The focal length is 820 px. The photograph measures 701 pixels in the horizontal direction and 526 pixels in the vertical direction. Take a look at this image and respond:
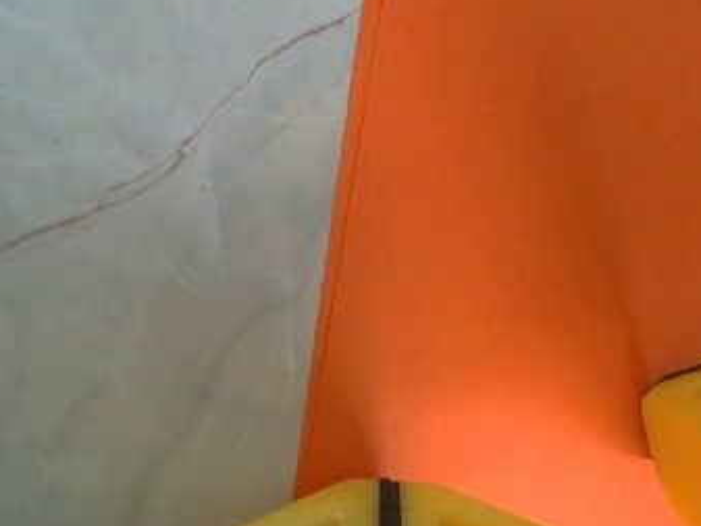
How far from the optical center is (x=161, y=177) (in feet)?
0.232

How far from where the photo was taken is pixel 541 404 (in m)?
0.107

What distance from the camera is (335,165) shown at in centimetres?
8.1

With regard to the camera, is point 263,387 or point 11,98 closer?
point 11,98

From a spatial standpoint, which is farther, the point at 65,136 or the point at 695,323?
the point at 695,323

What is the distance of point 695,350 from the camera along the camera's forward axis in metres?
0.121

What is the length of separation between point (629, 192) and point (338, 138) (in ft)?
0.144

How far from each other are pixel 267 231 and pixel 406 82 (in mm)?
21

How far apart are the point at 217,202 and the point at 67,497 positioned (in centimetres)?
2.9

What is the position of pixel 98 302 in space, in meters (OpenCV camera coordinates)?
(-0.021, 0.003, 0.070)

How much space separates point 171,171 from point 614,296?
64mm

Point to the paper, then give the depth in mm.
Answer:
[647, 71], 99 mm

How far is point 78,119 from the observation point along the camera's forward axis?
6.5cm

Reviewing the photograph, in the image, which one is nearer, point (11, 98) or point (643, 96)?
point (11, 98)

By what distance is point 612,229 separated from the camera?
0.104 metres

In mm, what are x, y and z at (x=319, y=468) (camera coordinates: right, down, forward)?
(-3, 22, 91)

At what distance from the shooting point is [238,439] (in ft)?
0.273

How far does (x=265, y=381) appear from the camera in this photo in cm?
8.3
